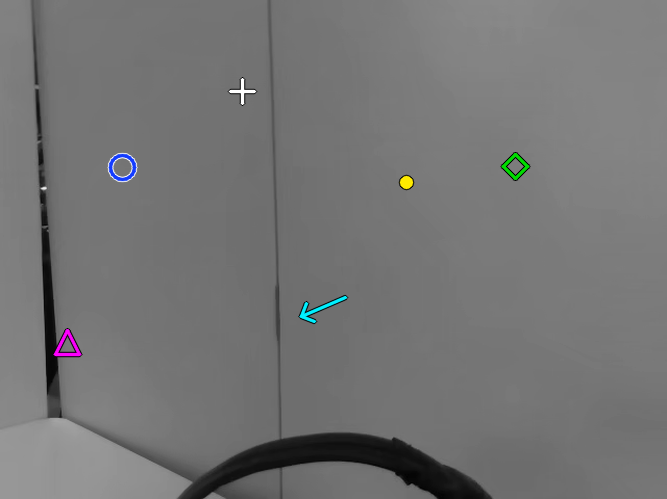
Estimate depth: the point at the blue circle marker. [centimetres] That's 67.8 cm.
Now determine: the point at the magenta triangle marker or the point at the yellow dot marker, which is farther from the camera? the point at the magenta triangle marker
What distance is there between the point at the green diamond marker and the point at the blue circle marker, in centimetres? Estimated: 44.1 cm.
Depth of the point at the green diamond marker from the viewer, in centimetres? Approximately 40.4 cm.
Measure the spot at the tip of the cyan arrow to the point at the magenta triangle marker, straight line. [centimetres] It comes to 40.7 cm.
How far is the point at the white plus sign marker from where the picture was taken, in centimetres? I'd say 55.5 cm.
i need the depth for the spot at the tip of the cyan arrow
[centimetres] It's roughly 53.5 cm from the lens.
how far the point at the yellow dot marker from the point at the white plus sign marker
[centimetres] ~18.9 cm
